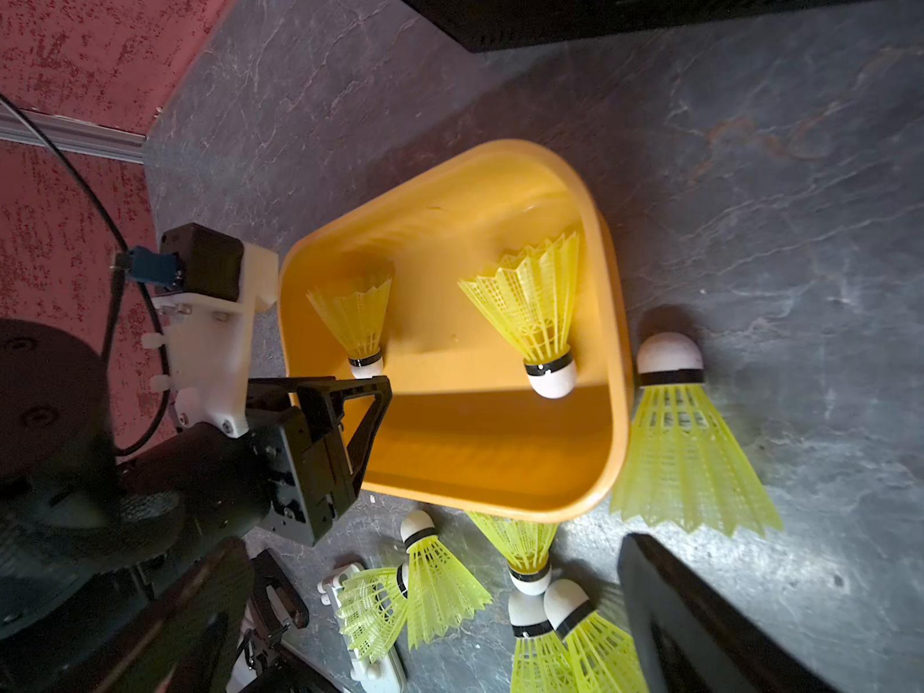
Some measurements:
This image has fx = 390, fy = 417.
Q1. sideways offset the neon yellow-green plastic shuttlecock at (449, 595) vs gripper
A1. right 1.0 centimeters

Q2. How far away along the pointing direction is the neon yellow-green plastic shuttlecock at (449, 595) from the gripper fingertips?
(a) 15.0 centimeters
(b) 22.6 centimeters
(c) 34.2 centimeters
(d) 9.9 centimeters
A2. (d)

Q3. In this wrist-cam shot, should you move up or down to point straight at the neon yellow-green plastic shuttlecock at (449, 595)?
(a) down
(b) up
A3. (a)

